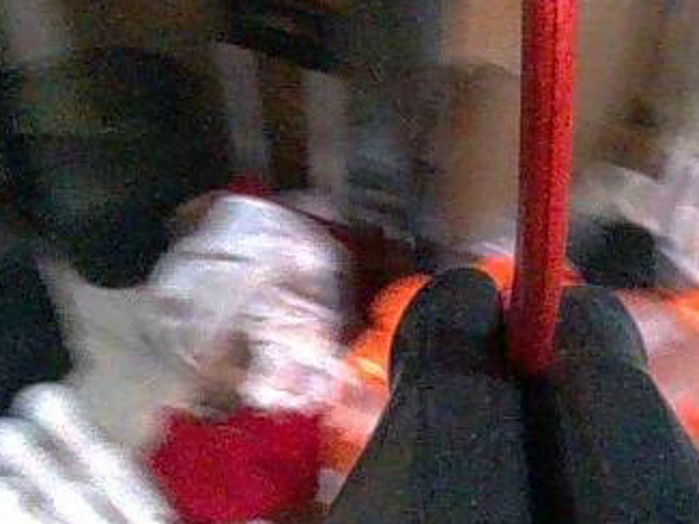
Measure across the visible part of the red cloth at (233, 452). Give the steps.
Real size ≈ 11.7 cm
Endpoints: (232, 521), (235, 412)
Size in the image = sqrt((235 - 232)^2 + (521 - 412)^2) = 109 px
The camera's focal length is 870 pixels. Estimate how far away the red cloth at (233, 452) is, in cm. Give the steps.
Depth = focal length * real size / size in the image = 870 * 11.7 / 109 = 93.4 cm
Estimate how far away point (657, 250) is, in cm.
111.8
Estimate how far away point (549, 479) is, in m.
0.070
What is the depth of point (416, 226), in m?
0.903
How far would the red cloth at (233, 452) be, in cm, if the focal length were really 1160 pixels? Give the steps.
Depth = focal length * real size / size in the image = 1160 * 11.7 / 109 = 124.5 cm
